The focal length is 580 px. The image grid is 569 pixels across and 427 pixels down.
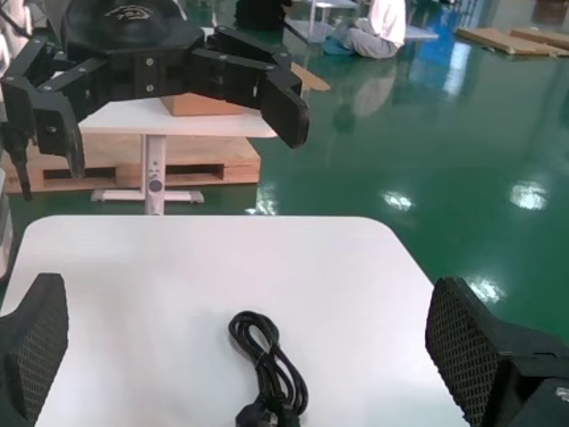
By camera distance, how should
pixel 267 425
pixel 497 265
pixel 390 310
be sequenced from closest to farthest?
pixel 267 425, pixel 390 310, pixel 497 265

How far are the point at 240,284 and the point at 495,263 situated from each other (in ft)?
5.000

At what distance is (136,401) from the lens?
564 millimetres

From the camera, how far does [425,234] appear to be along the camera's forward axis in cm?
218.4

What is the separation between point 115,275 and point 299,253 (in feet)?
0.851

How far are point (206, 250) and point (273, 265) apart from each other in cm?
10.1

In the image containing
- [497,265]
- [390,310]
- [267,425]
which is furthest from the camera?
[497,265]

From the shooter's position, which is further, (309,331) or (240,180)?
(240,180)

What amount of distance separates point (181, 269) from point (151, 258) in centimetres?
5.0

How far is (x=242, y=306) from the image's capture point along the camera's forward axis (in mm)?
714

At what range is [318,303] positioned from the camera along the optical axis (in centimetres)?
73.4

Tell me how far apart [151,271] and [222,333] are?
15.6 centimetres

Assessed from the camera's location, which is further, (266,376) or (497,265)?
(497,265)

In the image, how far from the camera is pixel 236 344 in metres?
0.644

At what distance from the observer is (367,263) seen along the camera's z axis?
0.820 meters

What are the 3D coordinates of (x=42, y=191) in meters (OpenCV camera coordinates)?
(-0.871, -0.083, 2.000)

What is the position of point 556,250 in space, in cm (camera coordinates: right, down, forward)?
(96.0, 13.7, 216.8)

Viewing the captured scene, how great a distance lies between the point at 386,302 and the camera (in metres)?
0.745

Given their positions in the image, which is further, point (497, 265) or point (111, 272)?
point (497, 265)

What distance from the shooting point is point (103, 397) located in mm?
564

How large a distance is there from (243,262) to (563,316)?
1411 millimetres

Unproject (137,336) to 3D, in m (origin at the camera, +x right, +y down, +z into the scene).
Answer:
(-0.171, 0.143, 0.648)

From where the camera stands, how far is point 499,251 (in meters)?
2.129
